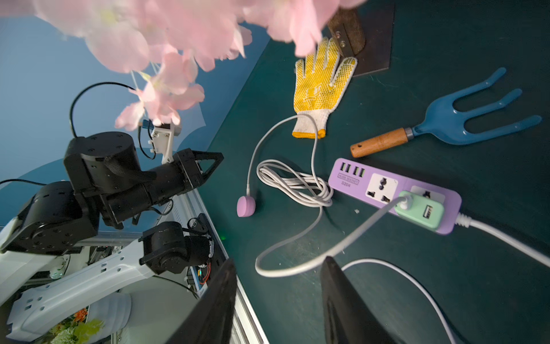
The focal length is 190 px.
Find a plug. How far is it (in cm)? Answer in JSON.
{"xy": [419, 209], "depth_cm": 20.4}
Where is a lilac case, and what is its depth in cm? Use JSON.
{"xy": [367, 183], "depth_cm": 28.4}
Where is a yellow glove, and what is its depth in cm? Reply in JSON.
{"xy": [321, 86], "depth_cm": 41.5}
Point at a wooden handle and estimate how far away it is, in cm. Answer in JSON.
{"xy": [392, 139], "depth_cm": 29.1}
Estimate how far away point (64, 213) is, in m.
0.236
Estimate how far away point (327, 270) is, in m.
0.082
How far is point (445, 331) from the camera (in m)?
0.217
